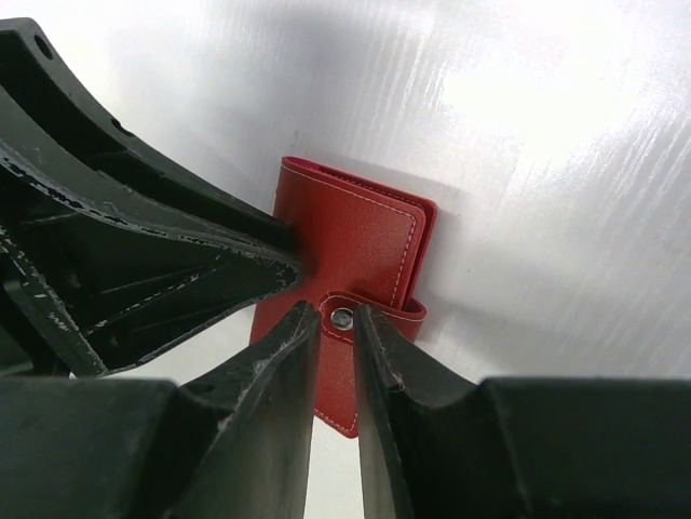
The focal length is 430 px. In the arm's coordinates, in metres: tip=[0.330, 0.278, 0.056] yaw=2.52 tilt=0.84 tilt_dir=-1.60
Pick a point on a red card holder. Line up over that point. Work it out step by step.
Red card holder: at (363, 231)
Where the gripper would land: (367, 296)
Gap right in the image ~ -0.002 m
Gap up in the image ~ 0.025 m
Image right, in the arm's axes = (cos(yaw), sin(yaw)) = (cos(2.52), sin(2.52)) = (-0.813, 0.582)
Image up, in the arm's axes = (-sin(yaw), cos(yaw)) = (-0.582, -0.813)
Move = gap right * image right + gap up * image up = -0.002 * (-0.813, 0.582) + 0.025 * (-0.582, -0.813) = (-0.013, -0.021) m
Goal = tip + move = (0.330, 0.278) + (-0.013, -0.021) = (0.317, 0.257) m
Length of the move = sqrt((-0.013)**2 + (-0.021)**2) = 0.025 m
Lined up before moving (within 0.02 m)? 0.025 >= 0.02, so no
